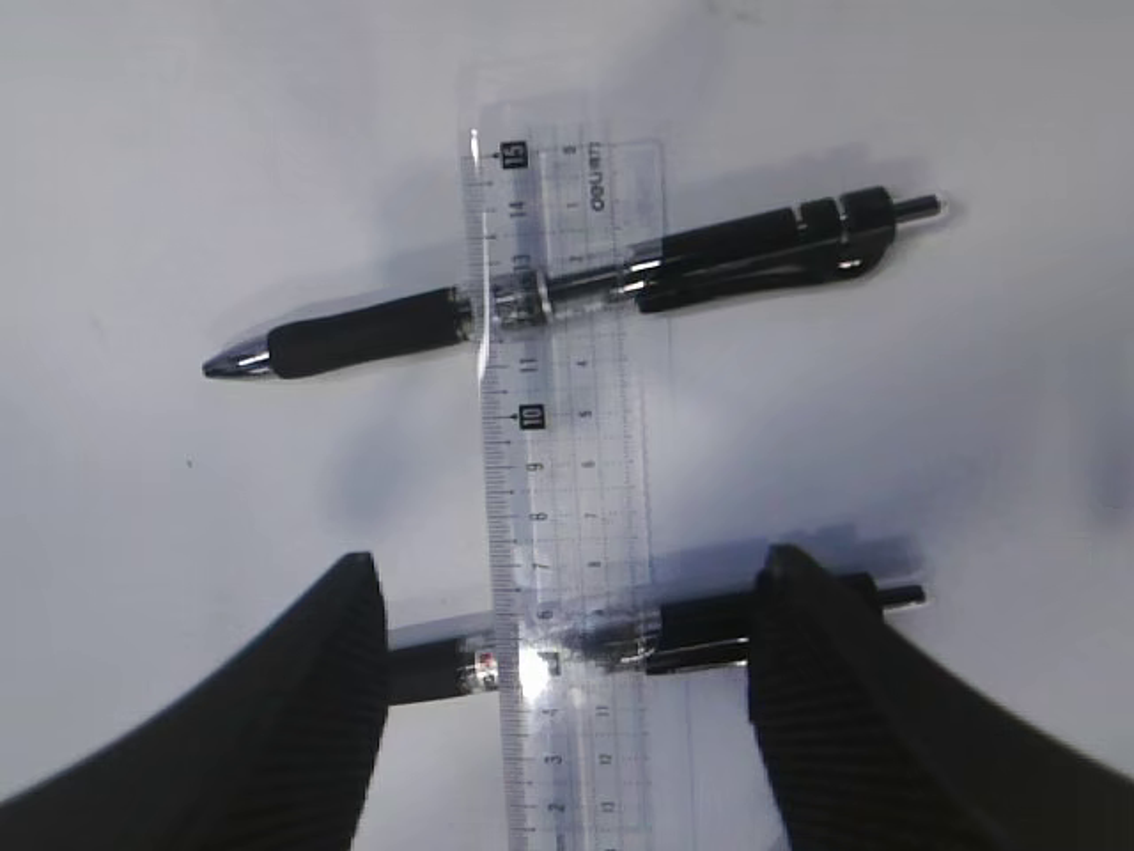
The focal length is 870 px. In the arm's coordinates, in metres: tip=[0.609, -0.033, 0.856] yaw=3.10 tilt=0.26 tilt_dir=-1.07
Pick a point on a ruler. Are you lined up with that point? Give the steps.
Ruler: at (560, 199)
Going straight down, the gripper lands at: (596, 456)
Error right in the picture ≈ -0.008 m
Error up in the picture ≈ 0.052 m
Picture right, in the arm's axes = (cos(yaw), sin(yaw)) = (cos(3.10), sin(3.10)) = (-0.999, 0.042)
Picture up, in the arm's axes = (-sin(yaw), cos(yaw)) = (-0.042, -0.999)
Move = error right × picture right + error up × picture up = -0.008 × (-0.999, 0.042) + 0.052 × (-0.042, -0.999) = (0.006, -0.052) m
Target = tip + move = (0.609, -0.033) + (0.006, -0.052) = (0.615, -0.085) m
Length of the move = √(0.006² + (-0.052)²) = 0.052 m
Lined up (within 0.02 m)? 0.052 ≥ 0.02, so no
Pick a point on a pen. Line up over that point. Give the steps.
Pen: at (828, 240)
Going straight down, the gripper lands at: (596, 456)
Error right in the picture ≈ 0.043 m
Error up in the picture ≈ 0.044 m
Picture right, in the arm's axes = (cos(yaw), sin(yaw)) = (cos(3.10), sin(3.10)) = (-0.999, 0.042)
Picture up, in the arm's axes = (-sin(yaw), cos(yaw)) = (-0.042, -0.999)
Move = error right × picture right + error up × picture up = 0.043 × (-0.999, 0.042) + 0.044 × (-0.042, -0.999) = (-0.045, -0.042) m
Target = tip + move = (0.609, -0.033) + (-0.045, -0.042) = (0.564, -0.075) m
Length of the move = √((-0.045)² + (-0.042)²) = 0.062 m
Lined up before moving (within 0.02 m)? 0.062 ≥ 0.02, so no
